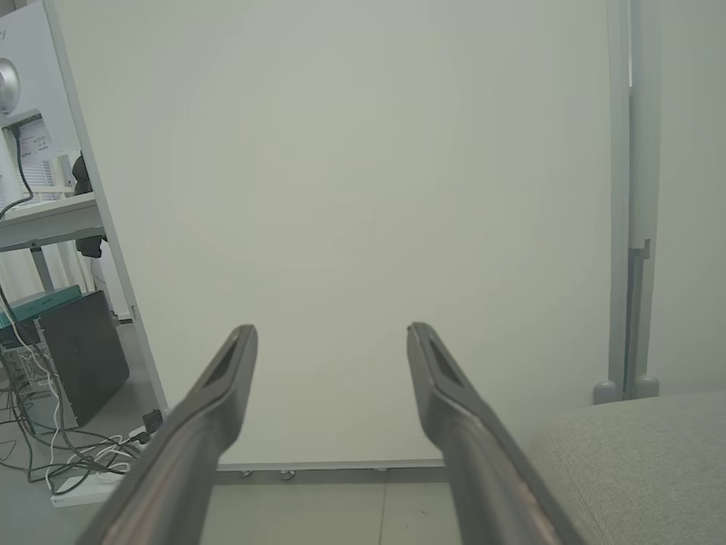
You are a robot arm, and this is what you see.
The camera is separated from the spot at (534, 250) by 67.1 centimetres.
The camera is separated from the spot at (497, 394) by 74.0 centimetres.
The camera is separated from the spot at (591, 383) by 72.2 centimetres.
The camera is separated from the spot at (635, 290) by 67.6 centimetres.
The camera is separated from the spot at (15, 378) by 115.5 centimetres.
The camera is separated from the spot at (210, 45) by 61.3 centimetres.
